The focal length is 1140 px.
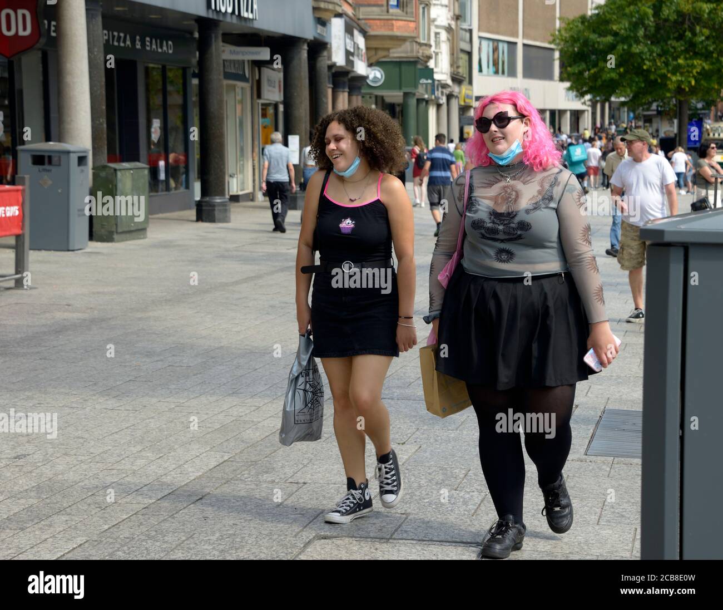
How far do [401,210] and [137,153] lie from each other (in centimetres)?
1869

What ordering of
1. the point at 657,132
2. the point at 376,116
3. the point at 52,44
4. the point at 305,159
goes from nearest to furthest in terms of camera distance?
the point at 376,116
the point at 52,44
the point at 305,159
the point at 657,132

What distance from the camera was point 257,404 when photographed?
7043mm

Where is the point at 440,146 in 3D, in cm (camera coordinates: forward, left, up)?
(2008, -140, 280)

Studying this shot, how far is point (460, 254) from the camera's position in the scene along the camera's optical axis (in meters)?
4.29

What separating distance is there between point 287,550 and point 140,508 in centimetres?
88

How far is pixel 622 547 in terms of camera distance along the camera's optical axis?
433 cm

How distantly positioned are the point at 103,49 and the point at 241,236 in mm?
4293

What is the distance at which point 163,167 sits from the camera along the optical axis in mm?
23844

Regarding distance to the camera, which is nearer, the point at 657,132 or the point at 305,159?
the point at 305,159

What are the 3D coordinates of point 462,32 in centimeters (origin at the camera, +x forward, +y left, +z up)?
(7675, -682, 1844)

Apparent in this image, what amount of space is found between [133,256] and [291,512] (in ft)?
36.2

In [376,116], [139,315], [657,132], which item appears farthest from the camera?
[657,132]

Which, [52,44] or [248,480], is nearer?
[248,480]

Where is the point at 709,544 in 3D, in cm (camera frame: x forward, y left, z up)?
(251, -77, -53)

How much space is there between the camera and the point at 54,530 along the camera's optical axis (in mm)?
4609

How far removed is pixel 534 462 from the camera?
173 inches

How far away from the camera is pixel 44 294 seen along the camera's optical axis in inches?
458

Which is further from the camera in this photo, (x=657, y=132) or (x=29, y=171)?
(x=657, y=132)

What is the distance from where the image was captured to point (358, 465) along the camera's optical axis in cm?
484

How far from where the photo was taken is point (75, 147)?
15.3 metres

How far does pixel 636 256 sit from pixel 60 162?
8.38 meters

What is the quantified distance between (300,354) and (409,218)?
2.40 feet
